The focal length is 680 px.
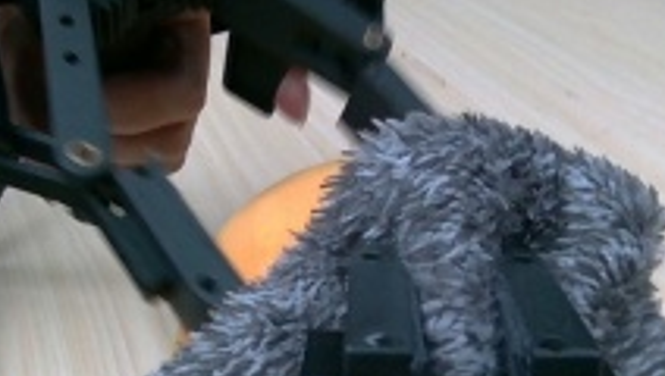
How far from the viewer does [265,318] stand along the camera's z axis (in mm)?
100

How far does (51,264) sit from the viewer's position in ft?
1.097

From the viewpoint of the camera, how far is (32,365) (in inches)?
11.13

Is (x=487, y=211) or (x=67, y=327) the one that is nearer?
(x=487, y=211)

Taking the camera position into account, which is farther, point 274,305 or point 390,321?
point 274,305

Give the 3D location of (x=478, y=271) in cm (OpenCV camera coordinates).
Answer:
(2.1, 1.2, 9.8)

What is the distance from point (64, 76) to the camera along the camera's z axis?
148 mm

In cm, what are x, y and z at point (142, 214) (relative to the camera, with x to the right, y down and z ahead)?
(-3.7, 0.5, 13.5)

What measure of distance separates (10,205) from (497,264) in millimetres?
344

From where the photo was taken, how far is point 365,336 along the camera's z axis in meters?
0.078

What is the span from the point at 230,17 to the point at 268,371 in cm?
11.8

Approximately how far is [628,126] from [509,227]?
0.305 m

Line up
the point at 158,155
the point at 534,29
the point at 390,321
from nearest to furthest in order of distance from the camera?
the point at 390,321
the point at 158,155
the point at 534,29

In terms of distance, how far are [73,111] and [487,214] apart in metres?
0.087

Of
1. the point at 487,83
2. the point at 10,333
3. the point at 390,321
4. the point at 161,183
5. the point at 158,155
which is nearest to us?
the point at 390,321

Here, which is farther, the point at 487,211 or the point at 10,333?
the point at 10,333

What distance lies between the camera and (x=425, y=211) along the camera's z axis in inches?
4.40

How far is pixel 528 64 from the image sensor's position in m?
0.449

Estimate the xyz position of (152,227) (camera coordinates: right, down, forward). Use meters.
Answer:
(-0.035, 0.008, 0.134)

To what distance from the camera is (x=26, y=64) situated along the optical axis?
0.175m

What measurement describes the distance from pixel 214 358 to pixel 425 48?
41.7cm

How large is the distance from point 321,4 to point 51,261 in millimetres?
224

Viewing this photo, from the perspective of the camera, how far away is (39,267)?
0.332 meters
